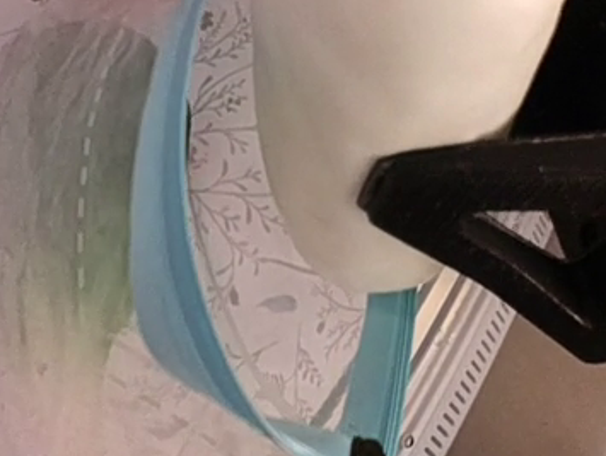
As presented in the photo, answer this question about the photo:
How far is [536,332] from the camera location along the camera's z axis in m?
0.544

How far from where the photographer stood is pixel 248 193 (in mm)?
361

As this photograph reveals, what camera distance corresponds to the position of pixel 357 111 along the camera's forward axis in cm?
9.1

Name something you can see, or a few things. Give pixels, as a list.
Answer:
- light-blue zipper (169, 251)

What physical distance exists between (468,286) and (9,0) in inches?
16.01

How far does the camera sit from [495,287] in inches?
4.38

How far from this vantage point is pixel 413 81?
0.082 m

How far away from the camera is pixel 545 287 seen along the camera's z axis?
11.1 centimetres

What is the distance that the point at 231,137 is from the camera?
0.356 metres

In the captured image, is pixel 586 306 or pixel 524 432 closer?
pixel 586 306

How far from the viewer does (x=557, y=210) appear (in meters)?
0.093

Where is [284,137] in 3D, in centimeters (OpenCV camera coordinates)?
(-0.3, -1.6, 10.5)

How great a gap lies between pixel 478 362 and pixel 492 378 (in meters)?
0.026

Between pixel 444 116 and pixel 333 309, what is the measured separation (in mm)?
318

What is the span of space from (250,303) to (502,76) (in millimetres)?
291

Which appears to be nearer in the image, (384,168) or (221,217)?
(384,168)

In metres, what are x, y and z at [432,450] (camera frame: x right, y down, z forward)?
(0.103, 0.183, 0.447)

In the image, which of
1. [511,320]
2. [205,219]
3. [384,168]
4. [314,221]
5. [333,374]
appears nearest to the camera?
[384,168]
